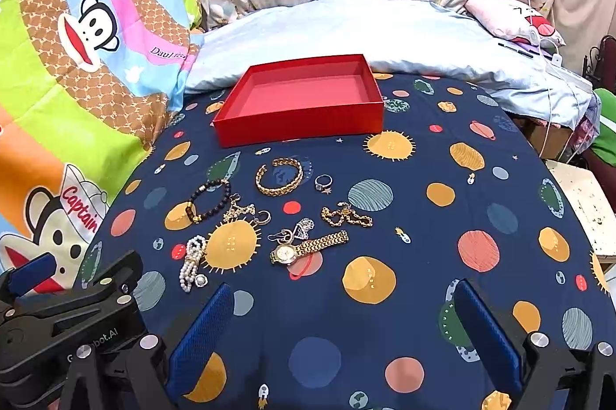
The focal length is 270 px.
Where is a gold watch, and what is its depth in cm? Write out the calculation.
Location: (285, 254)
Endpoints: (270, 257), (348, 240)
Size in the image = √((348 - 270)² + (257 - 240)²) = 80 px
True size ≈ 7.7 cm
Distance = focal length × true size / size in the image = 270 × 7.7 / 80 = 26.0 cm
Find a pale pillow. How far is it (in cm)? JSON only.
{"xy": [508, 18], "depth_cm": 75.1}
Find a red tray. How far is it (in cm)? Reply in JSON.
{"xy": [332, 96], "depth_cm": 46.5}
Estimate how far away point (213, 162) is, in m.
0.358
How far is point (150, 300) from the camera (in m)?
0.219
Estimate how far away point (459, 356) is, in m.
0.184
